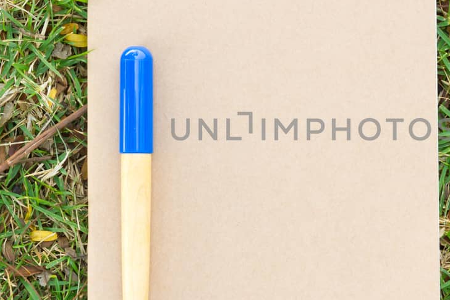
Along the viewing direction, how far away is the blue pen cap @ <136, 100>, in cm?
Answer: 29.9 cm
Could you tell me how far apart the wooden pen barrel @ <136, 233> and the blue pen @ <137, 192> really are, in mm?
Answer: 17 mm
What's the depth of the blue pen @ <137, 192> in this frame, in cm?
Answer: 30.0 cm
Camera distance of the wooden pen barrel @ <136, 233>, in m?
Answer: 0.300 m
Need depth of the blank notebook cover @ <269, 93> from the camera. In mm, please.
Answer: 312 mm
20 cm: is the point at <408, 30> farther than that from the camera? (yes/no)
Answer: Yes
